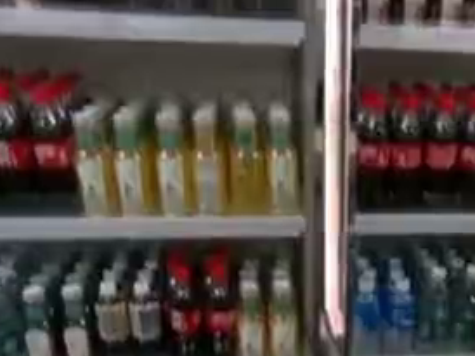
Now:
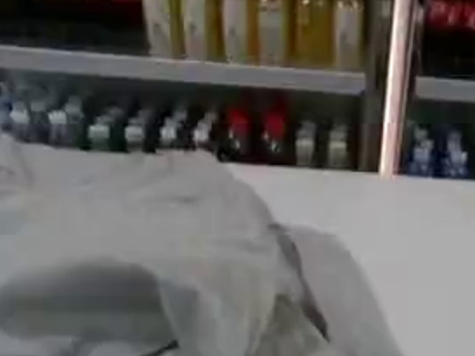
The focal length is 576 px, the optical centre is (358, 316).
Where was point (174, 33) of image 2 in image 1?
[109, 194]
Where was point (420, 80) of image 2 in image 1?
[358, 217]
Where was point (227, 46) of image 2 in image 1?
[165, 201]
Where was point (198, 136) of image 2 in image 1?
[139, 288]
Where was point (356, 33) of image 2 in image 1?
[292, 180]
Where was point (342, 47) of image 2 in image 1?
[279, 194]
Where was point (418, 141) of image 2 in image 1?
[361, 271]
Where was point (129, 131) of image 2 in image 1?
[66, 289]
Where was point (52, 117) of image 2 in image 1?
out of view
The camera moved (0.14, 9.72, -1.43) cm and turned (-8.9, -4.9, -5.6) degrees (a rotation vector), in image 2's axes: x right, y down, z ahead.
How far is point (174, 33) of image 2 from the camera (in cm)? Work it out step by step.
Match in image 1: (109, 194)
Lens distortion: small
Corrected for the turn = (109, 194) rotated by (8.9, 4.9, 5.6) degrees = (172, 80)
Parallax in y = 80 - 33 = 47 px
Pixels from centre = 80 - 316 = -236 px
Depth = (focal length × move down - pixels from centre × move ahead) / parallax = (576 × 9.72 - (-236) × (-1.43)) / 47 = (5598.72 - 337.48) / 47 = 5261.24 / 47 = 111.9 cm
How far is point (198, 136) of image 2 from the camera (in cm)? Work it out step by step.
Match in image 1: (139, 288)
Lens distortion: small
Corrected for the turn = (139, 288) rotated by (8.9, 4.9, 5.6) degrees = (198, 180)
Parallax in y = 180 - 136 = 44 px
Pixels from centre = 180 - 316 = -136 px
Depth = (focal length × move down - pixels from centre × move ahead) / parallax = (576 × 9.72 - (-136) × (-1.43)) / 44 = (5598.72 - 194.48) / 44 = 5404.24 / 44 = 122.8 cm
